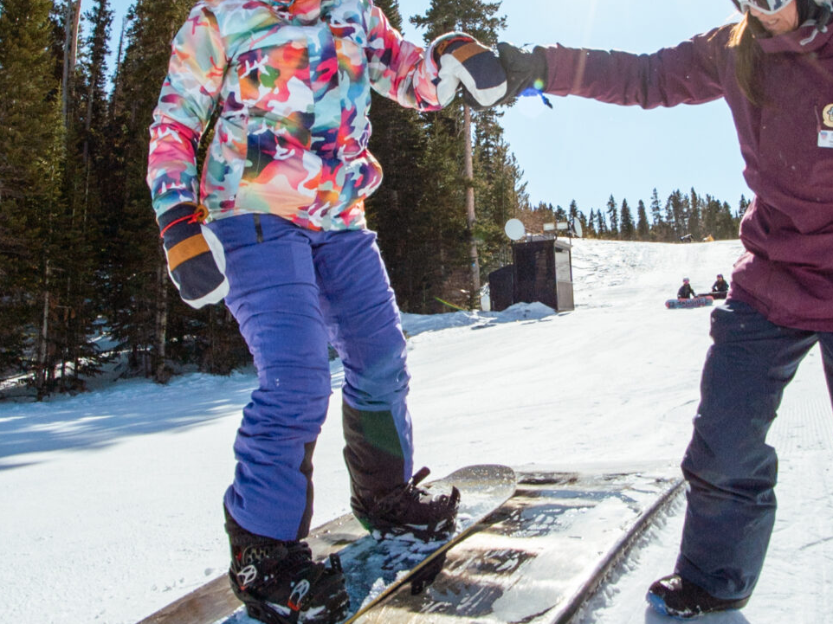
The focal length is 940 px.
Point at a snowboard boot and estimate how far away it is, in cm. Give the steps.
Pixel: (284, 582)
Edge pixels: (227, 531), (344, 616)
Size in pixels = √((344 - 227)² + (616 - 531)²) = 145 px
True size ≈ 29.2 cm
Distance = focal length · true size / size in pixels = 940 · 29.2 / 145 = 189.3 cm
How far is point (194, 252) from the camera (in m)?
1.991
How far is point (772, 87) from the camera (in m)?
1.897
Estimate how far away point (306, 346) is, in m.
2.035
